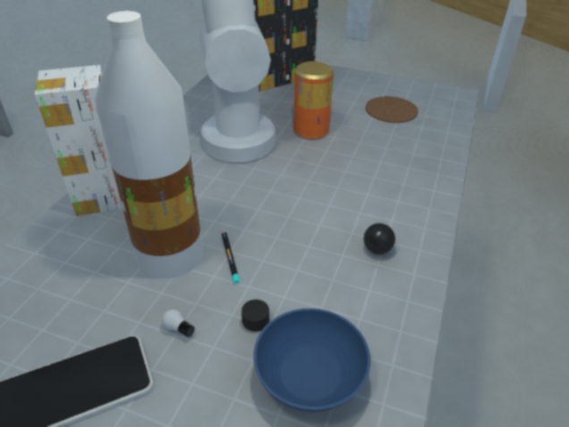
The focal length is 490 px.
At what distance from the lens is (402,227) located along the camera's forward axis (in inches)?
27.97

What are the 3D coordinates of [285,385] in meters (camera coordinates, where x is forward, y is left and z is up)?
(0.513, -0.002, -0.178)

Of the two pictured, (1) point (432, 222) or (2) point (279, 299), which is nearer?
(2) point (279, 299)

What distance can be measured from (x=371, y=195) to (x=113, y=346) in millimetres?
429

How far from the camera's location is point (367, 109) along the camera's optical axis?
97.1cm

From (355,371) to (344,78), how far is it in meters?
0.74

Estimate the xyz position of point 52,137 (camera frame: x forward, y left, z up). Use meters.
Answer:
(0.638, 0.297, 0.097)

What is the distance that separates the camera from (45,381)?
510 millimetres

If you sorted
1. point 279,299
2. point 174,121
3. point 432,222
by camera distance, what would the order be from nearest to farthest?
1. point 174,121
2. point 279,299
3. point 432,222

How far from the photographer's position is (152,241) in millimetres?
589

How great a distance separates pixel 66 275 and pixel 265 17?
0.60 metres

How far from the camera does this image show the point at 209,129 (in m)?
0.85

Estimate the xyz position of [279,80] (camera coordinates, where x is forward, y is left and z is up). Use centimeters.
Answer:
(104.5, 1.0, 28.1)

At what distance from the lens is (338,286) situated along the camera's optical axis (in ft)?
2.04

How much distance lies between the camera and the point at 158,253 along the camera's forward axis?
603 mm

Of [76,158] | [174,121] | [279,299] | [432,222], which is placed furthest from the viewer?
[432,222]

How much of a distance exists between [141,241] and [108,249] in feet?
0.34

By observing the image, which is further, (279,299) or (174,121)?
(279,299)

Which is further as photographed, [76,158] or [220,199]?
[220,199]

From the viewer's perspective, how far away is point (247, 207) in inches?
29.18

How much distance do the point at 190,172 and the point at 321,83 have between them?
1.128 ft

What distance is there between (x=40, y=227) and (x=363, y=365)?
488 millimetres

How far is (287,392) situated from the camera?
19.86 inches
